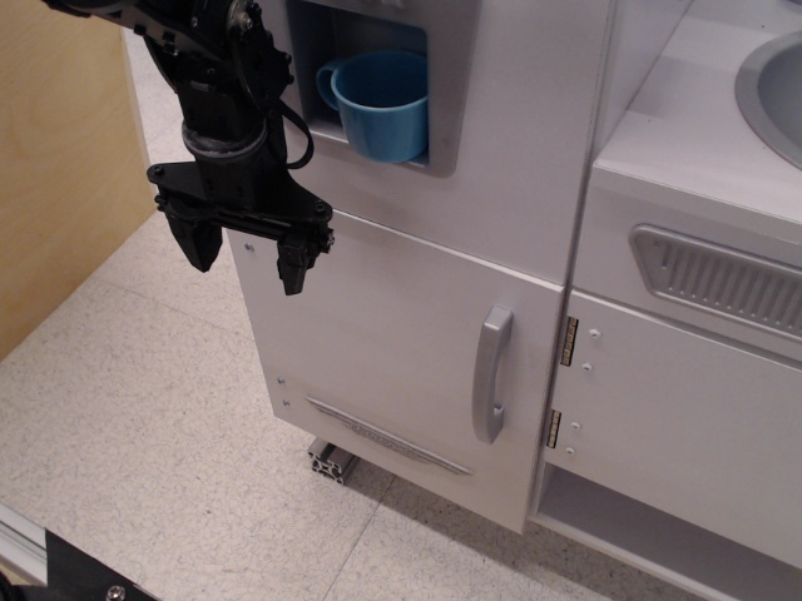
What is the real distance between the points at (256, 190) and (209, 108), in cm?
5.7
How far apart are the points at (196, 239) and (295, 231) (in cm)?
6.4
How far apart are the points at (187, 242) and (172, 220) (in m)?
0.017
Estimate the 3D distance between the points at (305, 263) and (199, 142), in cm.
8.9
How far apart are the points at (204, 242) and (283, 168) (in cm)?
6.9
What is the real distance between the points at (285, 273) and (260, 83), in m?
0.120
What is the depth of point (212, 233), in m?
0.447
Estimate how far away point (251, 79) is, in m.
0.325
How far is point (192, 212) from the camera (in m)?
0.415
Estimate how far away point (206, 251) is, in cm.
44.5
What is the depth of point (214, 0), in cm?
28.9
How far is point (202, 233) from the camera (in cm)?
43.3
